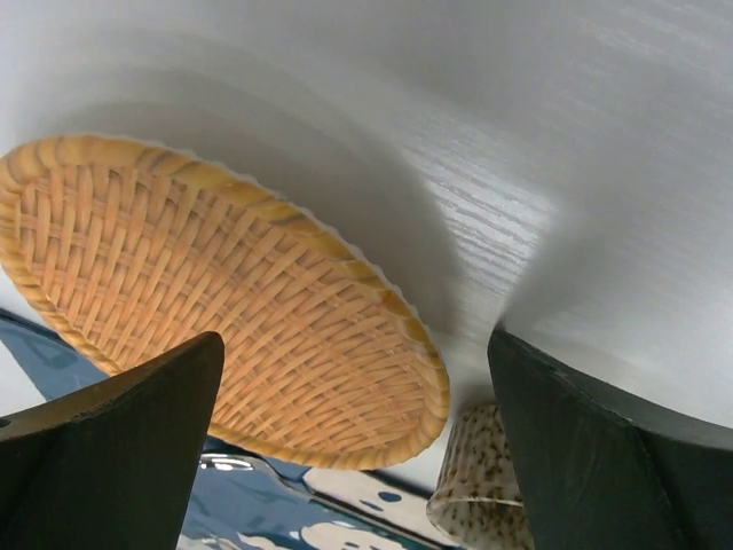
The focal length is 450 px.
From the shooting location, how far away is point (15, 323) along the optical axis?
0.269m

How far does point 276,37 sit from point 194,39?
0.073 feet

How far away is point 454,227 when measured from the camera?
12.2cm

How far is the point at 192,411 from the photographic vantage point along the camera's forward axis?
0.123 m

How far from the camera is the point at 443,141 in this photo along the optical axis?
4.16 inches

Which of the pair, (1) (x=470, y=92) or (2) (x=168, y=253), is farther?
(2) (x=168, y=253)

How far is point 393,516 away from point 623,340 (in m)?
0.232

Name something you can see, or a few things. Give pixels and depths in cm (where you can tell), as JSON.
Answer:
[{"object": "woven mat", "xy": [206, 287], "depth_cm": 16.3}, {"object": "ring", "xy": [481, 481]}]

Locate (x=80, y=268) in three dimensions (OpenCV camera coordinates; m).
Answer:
(-0.109, -0.004, 0.170)

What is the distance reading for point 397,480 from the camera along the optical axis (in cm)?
26.2

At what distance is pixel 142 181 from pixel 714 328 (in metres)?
0.162

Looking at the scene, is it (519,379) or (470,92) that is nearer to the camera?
(470,92)

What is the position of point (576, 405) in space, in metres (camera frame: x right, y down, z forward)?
(0.043, 0.026, 0.090)

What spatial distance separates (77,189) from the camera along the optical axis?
0.437 ft

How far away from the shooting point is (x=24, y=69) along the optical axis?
128mm

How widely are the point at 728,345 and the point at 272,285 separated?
134mm

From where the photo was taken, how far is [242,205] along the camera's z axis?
0.355ft

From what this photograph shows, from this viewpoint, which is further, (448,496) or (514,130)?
(448,496)
